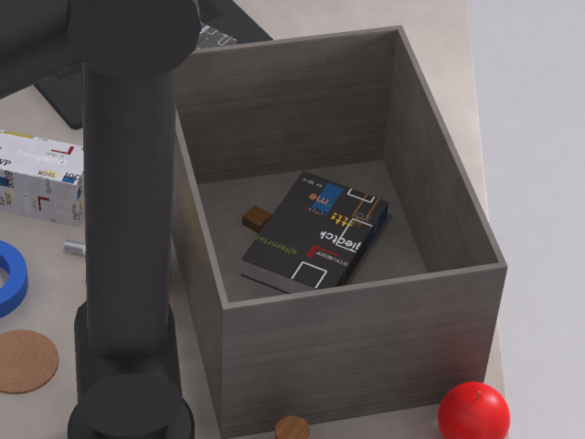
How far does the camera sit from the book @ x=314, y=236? Approx. 6ft
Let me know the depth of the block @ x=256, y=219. Approx. 6ft
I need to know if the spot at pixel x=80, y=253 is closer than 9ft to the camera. Yes
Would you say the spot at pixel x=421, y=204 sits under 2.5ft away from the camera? No
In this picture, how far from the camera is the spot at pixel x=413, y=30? Approx. 7ft
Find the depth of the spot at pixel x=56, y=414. Approx. 6ft
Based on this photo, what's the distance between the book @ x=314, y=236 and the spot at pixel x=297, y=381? Approx. 1ft
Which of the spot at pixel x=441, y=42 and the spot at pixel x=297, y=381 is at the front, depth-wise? The spot at pixel x=297, y=381
